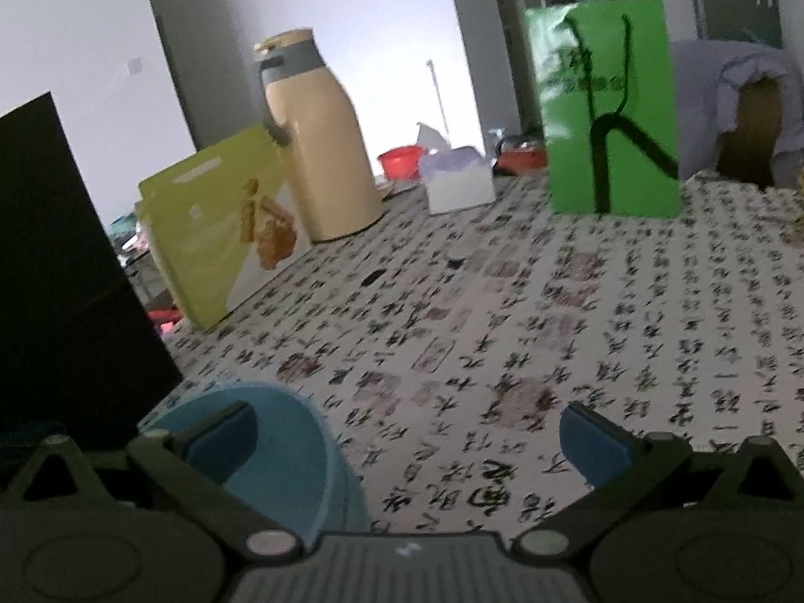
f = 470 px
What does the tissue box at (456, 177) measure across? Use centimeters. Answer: 10.0
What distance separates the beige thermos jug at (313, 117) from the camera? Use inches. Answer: 24.1
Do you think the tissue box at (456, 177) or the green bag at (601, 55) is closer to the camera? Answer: green bag
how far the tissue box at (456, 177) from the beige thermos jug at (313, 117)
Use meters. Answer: 0.222
